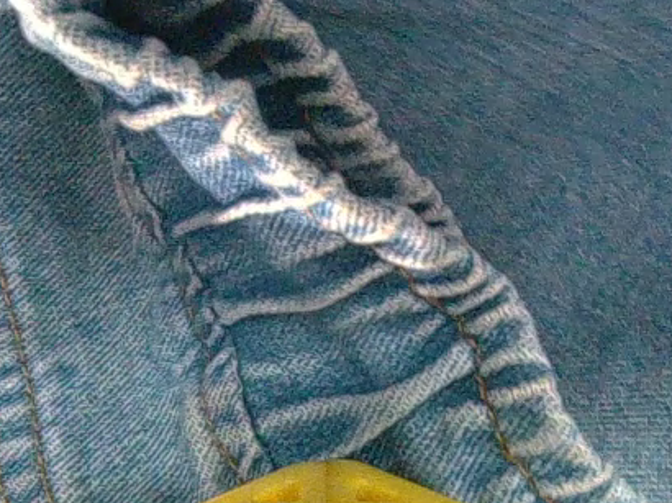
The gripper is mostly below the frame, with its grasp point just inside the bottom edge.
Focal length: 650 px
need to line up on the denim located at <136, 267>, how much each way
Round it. About 0.03 metres to the left and 0.03 metres up.
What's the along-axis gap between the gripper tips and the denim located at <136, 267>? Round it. 0.02 metres ahead.
